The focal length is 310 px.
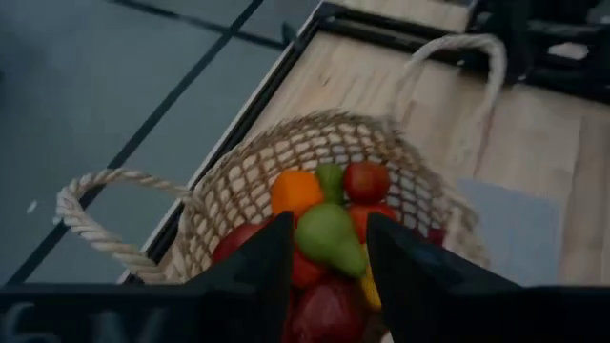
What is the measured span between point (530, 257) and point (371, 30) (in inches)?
20.21

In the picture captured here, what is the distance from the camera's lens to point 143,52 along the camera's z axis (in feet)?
6.572

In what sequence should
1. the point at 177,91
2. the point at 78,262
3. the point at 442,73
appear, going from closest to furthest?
the point at 442,73
the point at 78,262
the point at 177,91

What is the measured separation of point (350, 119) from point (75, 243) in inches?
60.15

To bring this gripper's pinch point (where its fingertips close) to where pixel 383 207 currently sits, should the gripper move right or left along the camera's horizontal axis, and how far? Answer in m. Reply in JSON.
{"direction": "right", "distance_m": 0.086}

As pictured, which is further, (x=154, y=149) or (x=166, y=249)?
(x=154, y=149)

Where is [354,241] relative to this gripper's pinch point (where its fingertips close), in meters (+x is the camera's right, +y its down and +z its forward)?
(0.043, 0.058, 0.241)

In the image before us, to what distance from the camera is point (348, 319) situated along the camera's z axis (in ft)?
1.072

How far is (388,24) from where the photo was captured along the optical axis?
651 millimetres

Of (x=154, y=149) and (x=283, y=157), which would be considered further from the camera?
(x=154, y=149)

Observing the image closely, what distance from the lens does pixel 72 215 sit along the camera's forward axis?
0.172 meters

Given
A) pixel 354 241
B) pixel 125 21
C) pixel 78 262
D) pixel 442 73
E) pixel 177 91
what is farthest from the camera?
pixel 125 21

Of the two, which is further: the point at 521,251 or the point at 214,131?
the point at 214,131

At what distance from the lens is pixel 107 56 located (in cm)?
200.1

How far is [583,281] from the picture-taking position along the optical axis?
410 mm

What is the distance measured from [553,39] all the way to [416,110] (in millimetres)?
227

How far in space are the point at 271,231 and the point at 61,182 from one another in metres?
1.899

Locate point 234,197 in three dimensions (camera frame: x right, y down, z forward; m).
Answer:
(-0.088, 0.030, 0.375)

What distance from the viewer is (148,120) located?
171.3 cm

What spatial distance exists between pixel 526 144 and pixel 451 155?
130mm

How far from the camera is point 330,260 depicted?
0.345 metres

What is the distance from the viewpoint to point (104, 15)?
2.220 meters

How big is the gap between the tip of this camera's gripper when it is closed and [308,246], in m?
0.245

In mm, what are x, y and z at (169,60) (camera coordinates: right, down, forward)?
(-876, -716, 1942)

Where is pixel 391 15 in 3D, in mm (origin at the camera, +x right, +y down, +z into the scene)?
(181, -340, 662)

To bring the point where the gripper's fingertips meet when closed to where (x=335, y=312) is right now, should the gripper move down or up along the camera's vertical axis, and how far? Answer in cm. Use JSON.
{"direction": "down", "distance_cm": 12.8}

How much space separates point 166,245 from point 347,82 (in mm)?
436
